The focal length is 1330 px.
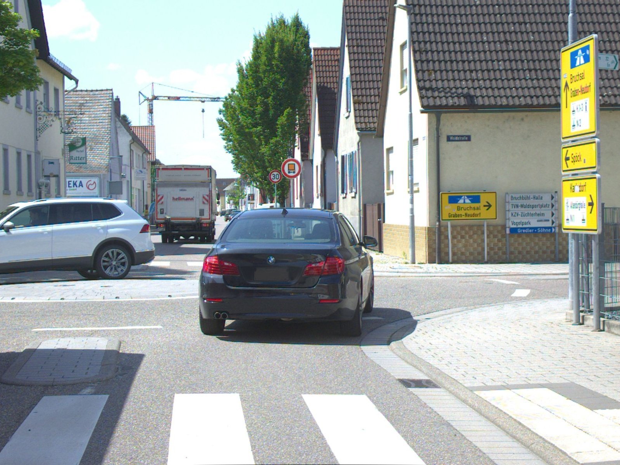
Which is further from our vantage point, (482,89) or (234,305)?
(482,89)

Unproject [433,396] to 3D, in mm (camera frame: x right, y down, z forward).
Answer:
(1000, 1323, 10757)

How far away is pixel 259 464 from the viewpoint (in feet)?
25.7

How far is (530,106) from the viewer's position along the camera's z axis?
32.4 metres

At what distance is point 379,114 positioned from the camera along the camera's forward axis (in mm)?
46670

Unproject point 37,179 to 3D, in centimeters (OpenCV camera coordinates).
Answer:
(-1084, -210, 5268)

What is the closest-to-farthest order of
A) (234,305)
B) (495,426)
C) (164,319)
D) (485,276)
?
1. (495,426)
2. (234,305)
3. (164,319)
4. (485,276)

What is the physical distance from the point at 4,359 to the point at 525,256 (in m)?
21.0

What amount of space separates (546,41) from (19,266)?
15375mm

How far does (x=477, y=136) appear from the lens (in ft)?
107

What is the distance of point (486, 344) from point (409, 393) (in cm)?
344

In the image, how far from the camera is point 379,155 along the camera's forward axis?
46249 mm

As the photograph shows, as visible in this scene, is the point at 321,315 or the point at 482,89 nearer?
the point at 321,315

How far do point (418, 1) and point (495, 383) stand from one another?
2450 cm

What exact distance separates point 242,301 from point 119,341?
1.45 m

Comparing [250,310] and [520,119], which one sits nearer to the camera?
[250,310]

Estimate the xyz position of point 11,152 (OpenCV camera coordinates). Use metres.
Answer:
(-10.72, -2.85, 47.56)

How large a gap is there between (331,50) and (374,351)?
49.4 meters

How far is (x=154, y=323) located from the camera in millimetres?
16873

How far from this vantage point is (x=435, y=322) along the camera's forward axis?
16919mm

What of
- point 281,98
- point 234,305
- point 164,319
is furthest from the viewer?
point 281,98

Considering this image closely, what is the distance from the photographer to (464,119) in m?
32.6

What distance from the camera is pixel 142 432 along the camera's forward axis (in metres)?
8.86
